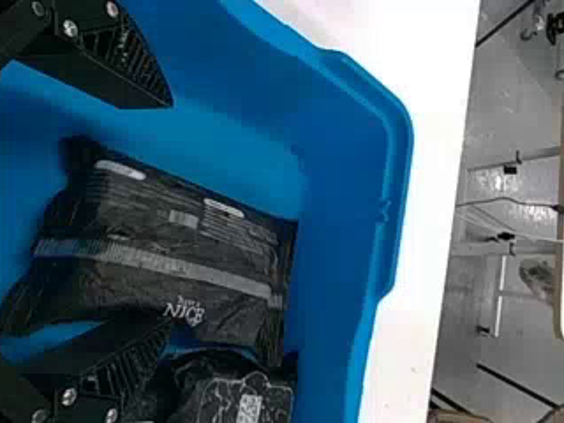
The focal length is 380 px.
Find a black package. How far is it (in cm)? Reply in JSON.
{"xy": [150, 244], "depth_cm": 18.1}
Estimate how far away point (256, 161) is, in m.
0.258
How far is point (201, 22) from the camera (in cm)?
18.1
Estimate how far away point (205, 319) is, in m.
0.194
